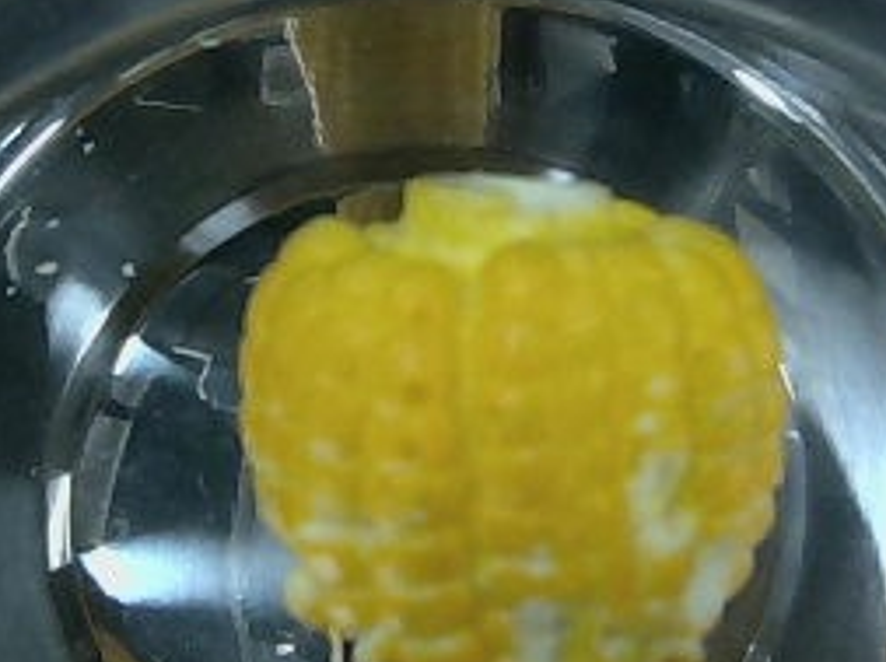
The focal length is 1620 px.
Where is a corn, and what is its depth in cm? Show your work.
Location: (516, 415)
Edges: (295, 569), (747, 569)
Size in the image = 747 - 295 = 452 px
Actual size ≈ 4.0 cm
Distance from the camera = focal length × actual size / size in the image = 1620 × 4.0 / 452 = 14.3 cm
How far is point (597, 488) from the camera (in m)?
0.14
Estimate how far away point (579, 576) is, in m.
0.14
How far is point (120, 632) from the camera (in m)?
0.28
